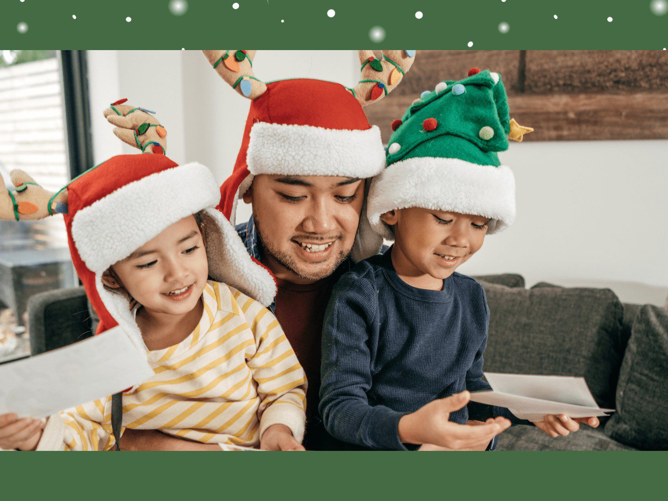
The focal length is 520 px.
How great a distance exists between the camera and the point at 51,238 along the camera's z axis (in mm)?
1764

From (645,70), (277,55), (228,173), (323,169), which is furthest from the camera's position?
(645,70)

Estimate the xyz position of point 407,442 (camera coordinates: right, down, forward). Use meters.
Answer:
(0.09, 0.24, 0.64)

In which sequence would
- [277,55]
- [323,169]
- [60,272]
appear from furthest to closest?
[60,272] > [277,55] > [323,169]

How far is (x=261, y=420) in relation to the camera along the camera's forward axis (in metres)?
0.72

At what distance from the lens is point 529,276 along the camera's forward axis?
1.66m

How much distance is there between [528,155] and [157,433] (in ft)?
3.75

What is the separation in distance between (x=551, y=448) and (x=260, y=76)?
119 cm

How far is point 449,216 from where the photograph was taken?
0.71 m

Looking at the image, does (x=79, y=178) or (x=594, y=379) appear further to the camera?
(x=594, y=379)

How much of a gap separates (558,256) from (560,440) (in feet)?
1.69

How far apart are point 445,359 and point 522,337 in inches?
34.7

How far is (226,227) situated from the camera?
0.71 meters

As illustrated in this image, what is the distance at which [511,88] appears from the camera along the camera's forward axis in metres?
1.51

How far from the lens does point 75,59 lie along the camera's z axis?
4.01 ft

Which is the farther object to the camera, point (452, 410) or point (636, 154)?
point (636, 154)

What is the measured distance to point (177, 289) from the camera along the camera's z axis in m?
0.65

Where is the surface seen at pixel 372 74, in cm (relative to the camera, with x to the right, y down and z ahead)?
(6, -26, 78)

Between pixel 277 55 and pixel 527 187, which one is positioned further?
pixel 527 187

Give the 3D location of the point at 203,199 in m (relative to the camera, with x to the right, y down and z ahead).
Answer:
(-0.17, -0.06, 0.67)

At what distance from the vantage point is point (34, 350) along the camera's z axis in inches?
58.4

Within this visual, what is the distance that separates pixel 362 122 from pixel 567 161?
2.80 feet

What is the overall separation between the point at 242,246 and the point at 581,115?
1.07m
